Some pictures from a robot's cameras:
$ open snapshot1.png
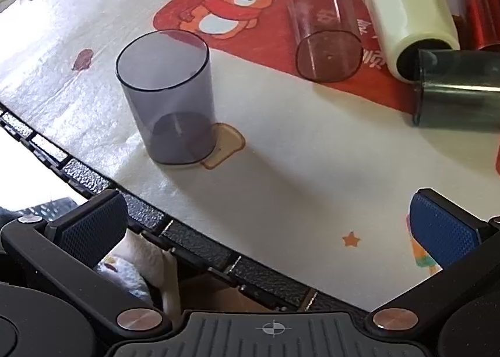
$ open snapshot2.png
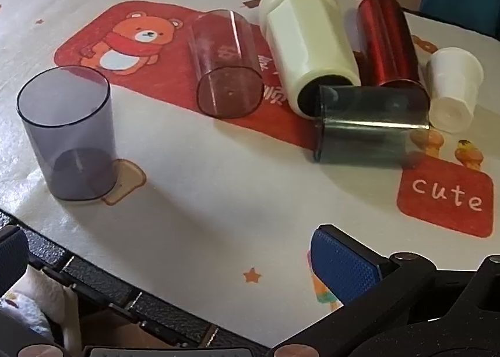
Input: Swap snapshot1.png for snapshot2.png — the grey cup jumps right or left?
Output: left
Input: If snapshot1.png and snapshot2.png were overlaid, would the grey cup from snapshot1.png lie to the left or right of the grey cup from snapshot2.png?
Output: right
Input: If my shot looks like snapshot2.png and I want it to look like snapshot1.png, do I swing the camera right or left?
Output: left
